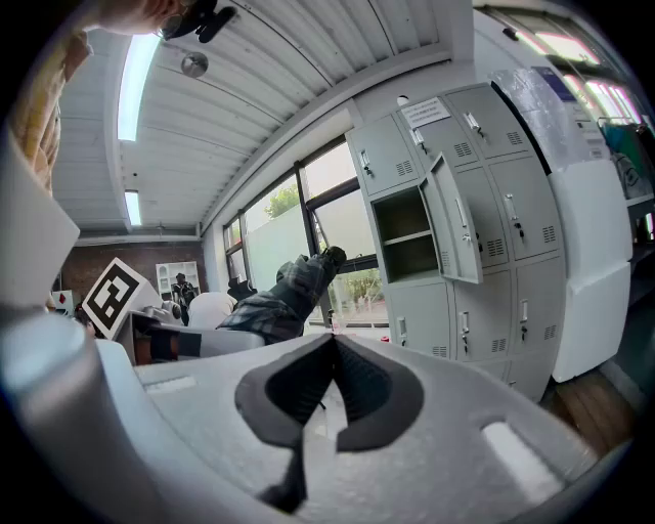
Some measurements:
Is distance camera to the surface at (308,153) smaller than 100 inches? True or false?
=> True.
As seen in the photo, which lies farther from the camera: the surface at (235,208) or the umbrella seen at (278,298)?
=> surface at (235,208)
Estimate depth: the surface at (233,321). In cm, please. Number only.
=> 13.8
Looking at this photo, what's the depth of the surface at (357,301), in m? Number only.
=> 1.790
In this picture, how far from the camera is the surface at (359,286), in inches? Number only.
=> 69.0
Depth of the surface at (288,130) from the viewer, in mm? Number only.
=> 1516
